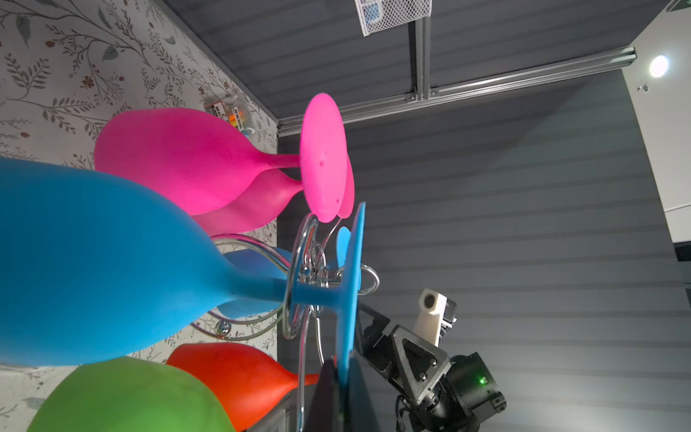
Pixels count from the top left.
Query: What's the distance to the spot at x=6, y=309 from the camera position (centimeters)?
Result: Measured from the camera, the spot at x=6, y=309 is 8.8 centimetres away.
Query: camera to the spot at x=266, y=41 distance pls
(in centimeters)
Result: From the lens, the spot at x=266, y=41 is about 63.0 centimetres away.
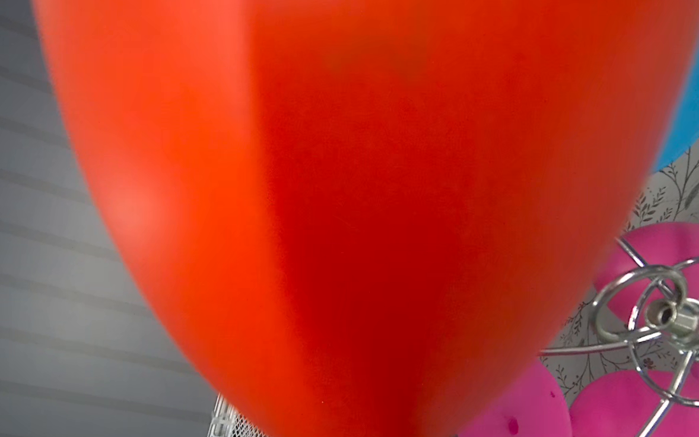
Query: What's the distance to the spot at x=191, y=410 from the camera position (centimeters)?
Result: Measured from the camera, the spot at x=191, y=410 is 51.8 centimetres away.
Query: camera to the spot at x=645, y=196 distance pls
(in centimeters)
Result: From the lens, the spot at x=645, y=196 is about 53.9 centimetres away.
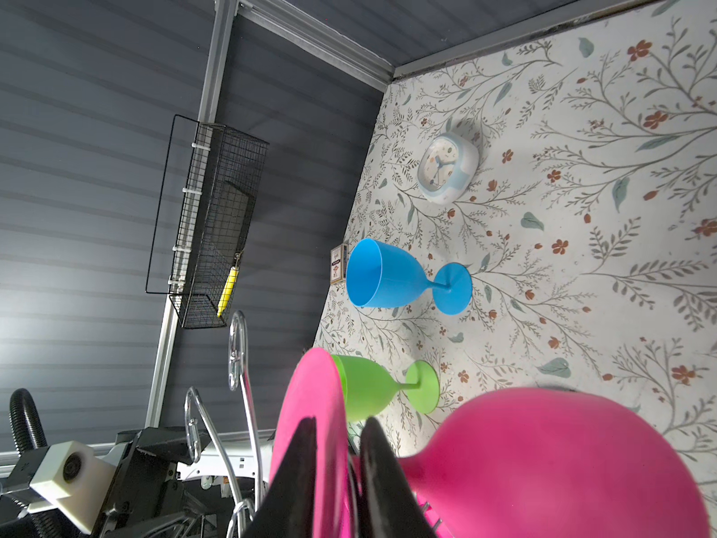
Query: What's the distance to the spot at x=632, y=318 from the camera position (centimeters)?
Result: Measured from the camera, the spot at x=632, y=318 is 29.7 centimetres away.
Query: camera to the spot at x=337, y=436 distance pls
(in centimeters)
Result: From the lens, the spot at x=337, y=436 is about 8.5 centimetres away.
